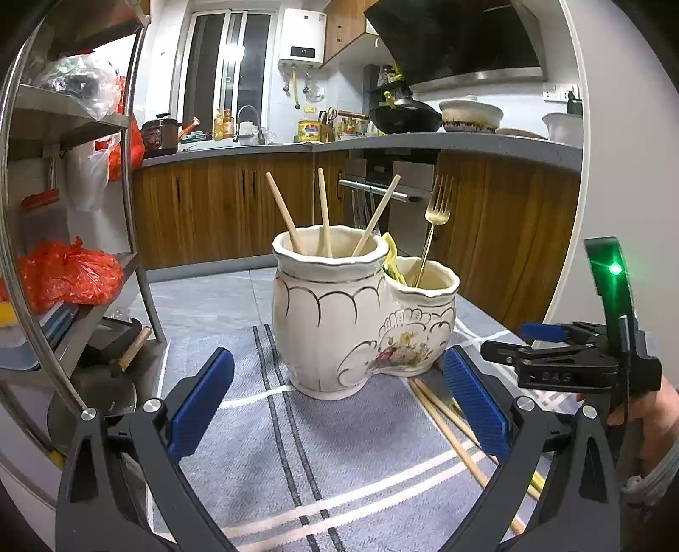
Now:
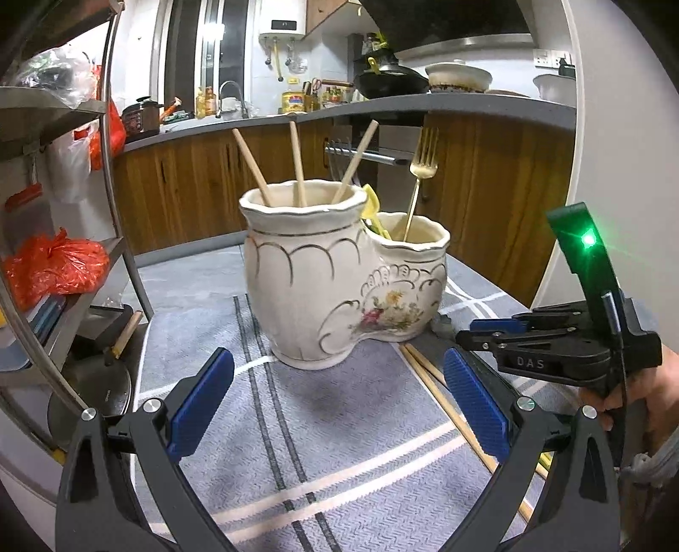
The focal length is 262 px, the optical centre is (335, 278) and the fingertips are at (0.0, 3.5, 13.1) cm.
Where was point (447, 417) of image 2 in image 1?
[450, 446]
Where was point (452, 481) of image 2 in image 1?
[453, 502]
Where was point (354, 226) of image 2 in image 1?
[376, 275]
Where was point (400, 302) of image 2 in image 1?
[412, 342]
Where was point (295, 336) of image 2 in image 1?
[317, 370]
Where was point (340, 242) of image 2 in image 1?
[364, 289]
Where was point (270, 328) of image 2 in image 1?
[293, 362]
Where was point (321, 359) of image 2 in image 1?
[337, 391]
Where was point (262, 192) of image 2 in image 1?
[291, 236]
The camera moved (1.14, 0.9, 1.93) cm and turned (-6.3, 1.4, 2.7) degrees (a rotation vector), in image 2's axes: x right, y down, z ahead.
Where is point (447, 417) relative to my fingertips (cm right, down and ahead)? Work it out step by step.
Match in image 1: (450, 446)
Lens distortion: too large to triangulate
Depth: about 16.1 cm
Right of the camera: about 8.3 cm
Down from the camera: about 10.3 cm
From the fingertips = (right, down, depth) - fingertips = (8.3, 10.3, 16.1) - (0.0, 3.5, 13.1) = (8.3, 6.8, 3.0) cm
Between the fingers? no
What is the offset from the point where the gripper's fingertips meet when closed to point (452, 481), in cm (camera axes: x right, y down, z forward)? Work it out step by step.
Match in image 1: (453, 502)
Lens distortion: too large to triangulate
Depth: about 11.7 cm
Right of the camera: about 7.5 cm
Down from the camera: about 13.0 cm
From the fingertips = (right, down, depth) - fingertips = (7.5, 13.0, 11.7) - (0.0, 3.5, 13.1) = (7.5, 9.5, -1.4) cm
Between the fingers? no
